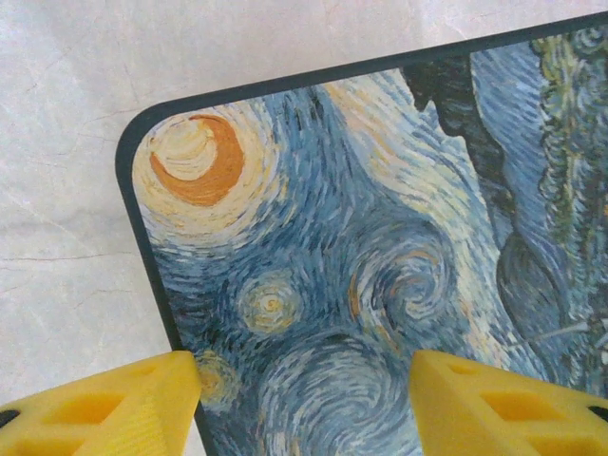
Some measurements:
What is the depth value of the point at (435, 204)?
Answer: I'd say 3.4 in.
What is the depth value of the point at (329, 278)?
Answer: I'd say 3.4 in.
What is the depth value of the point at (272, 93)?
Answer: I'd say 3.1 in.
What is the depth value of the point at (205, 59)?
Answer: I'd say 5.8 in.
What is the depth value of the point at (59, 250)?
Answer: I'd say 5.5 in.
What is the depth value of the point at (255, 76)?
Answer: I'd say 6.1 in.
